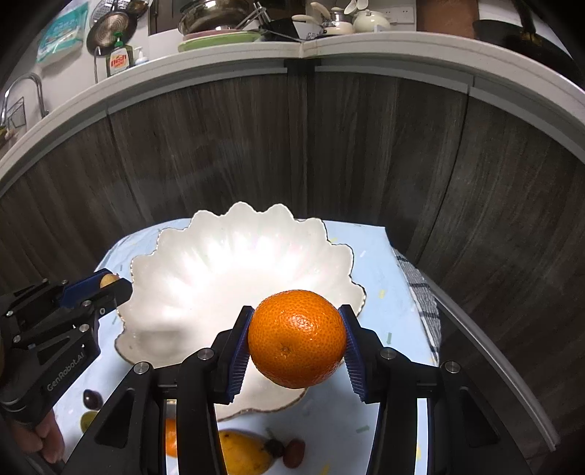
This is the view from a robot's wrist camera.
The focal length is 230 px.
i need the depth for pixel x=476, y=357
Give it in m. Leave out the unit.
0.280
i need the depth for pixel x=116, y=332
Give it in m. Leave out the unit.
0.237
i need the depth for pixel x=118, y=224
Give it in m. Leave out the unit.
0.408
